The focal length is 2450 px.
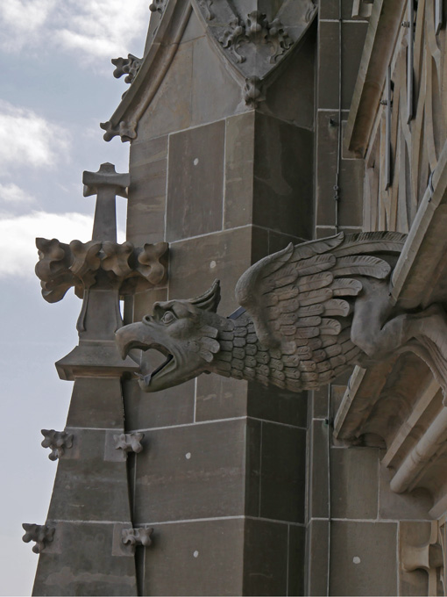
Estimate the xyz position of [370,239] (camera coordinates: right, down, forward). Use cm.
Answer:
(48, -19, 796)

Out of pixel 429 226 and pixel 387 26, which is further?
pixel 387 26

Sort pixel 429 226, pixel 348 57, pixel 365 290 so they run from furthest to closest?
pixel 348 57
pixel 365 290
pixel 429 226

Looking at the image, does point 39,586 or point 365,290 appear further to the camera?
point 39,586

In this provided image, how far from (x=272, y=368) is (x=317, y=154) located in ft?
15.4

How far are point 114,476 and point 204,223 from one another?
1.45 m

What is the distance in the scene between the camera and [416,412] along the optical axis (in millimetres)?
9695

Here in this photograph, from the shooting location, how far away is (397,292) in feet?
24.6

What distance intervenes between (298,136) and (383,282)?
203 inches

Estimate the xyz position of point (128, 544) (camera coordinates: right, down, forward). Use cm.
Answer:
(-46, 118, 1178)

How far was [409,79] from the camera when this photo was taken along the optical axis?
9094 millimetres

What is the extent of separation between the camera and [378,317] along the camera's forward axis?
7.68 metres

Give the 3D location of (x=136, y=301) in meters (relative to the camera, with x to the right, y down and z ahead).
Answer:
(-0.46, 0.02, 12.90)

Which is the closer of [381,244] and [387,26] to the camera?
[381,244]

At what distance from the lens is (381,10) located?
32.8ft

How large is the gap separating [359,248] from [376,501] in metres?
3.55

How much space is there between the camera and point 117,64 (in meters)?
13.9

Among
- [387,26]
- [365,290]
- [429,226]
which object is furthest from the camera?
[387,26]

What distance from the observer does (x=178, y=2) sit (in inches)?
531

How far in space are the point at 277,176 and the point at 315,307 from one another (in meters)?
4.77

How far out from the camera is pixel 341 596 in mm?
11219

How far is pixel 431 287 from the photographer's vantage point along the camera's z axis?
7.35 metres

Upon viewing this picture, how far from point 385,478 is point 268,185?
1920mm
